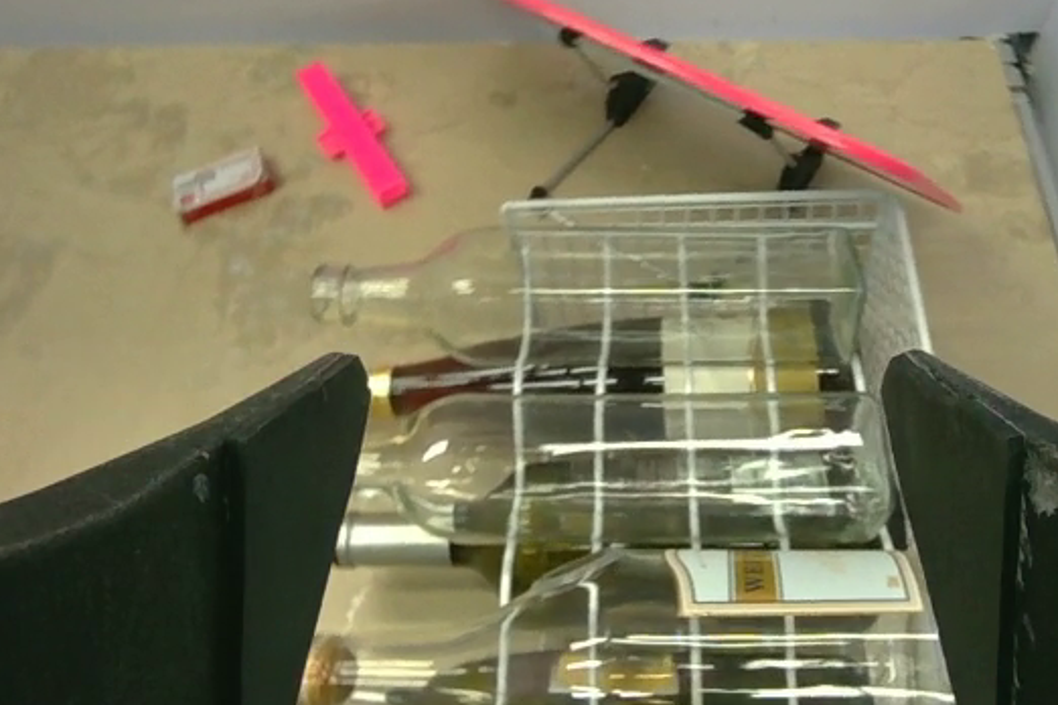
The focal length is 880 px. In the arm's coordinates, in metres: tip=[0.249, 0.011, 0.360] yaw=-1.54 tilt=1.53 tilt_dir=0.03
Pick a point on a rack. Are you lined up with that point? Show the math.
Rack: pixel (704, 221)
Spot straight below the gripper: (664, 686)
Offset right in the image ~ 0.027 m
Offset up in the image ~ 0.218 m
Image right, in the arm's axes = (cos(yaw), sin(yaw)) = (cos(-1.54), sin(-1.54)) = (0.031, -1.000)
Image up, in the arm's axes = (-sin(yaw), cos(yaw)) = (1.000, 0.031)
Move = offset right * image right + offset up * image up = 0.027 * (0.031, -1.000) + 0.218 * (1.000, 0.031) = (0.219, -0.020) m
Goal = tip + move = (0.249, 0.011) + (0.219, -0.020) = (0.468, -0.009) m
Distance to move = sqrt(0.219**2 + (-0.020)**2) = 0.220 m
Lined up (within 0.02 m)? 0.220 >= 0.02, so no
